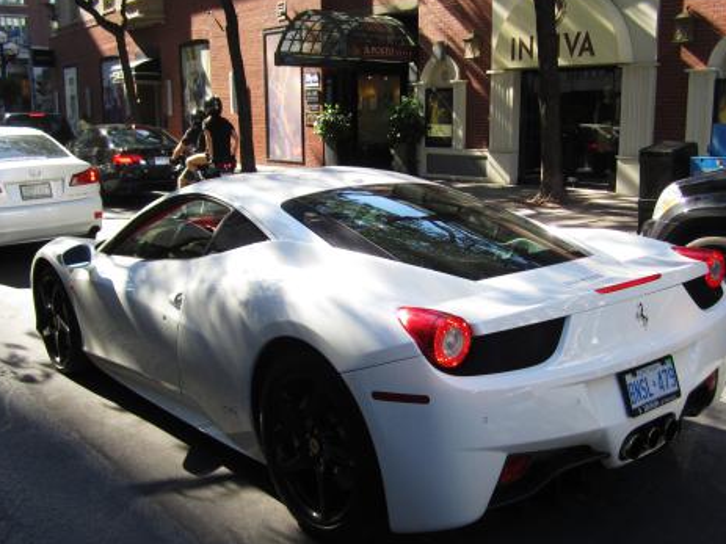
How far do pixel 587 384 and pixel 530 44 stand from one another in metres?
14.6

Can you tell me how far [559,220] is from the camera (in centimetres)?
1253

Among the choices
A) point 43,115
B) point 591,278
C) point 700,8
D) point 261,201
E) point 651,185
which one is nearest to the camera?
point 591,278

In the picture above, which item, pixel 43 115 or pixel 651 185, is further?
pixel 43 115

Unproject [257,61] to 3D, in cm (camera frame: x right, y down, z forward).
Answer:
(-304, -609, 2448)

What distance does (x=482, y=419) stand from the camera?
2850 millimetres

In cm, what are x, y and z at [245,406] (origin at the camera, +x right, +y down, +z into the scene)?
(-51, 59, 365)

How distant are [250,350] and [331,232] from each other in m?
0.63

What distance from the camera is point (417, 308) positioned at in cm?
302

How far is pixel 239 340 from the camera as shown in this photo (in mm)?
3624

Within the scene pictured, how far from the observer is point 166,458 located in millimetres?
4354

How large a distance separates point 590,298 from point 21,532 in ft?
8.45

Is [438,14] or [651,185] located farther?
[438,14]

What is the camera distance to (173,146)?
16327mm

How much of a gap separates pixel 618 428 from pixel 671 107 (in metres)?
12.8

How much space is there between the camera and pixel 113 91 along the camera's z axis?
3382cm

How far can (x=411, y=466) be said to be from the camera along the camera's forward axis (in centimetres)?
291

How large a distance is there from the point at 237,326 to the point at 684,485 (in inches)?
85.1

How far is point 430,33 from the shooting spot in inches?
745

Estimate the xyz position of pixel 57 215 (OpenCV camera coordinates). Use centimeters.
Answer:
(-352, -65, 978)

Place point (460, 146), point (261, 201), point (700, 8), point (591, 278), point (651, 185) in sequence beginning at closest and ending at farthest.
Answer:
point (591, 278)
point (261, 201)
point (651, 185)
point (700, 8)
point (460, 146)

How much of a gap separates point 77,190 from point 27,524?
6884 mm

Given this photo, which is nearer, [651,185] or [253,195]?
[253,195]
